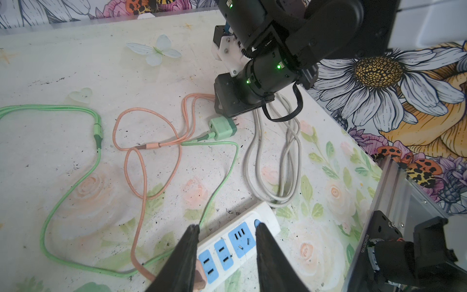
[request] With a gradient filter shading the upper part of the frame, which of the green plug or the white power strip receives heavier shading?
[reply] the green plug
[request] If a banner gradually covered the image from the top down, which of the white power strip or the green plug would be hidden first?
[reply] the green plug
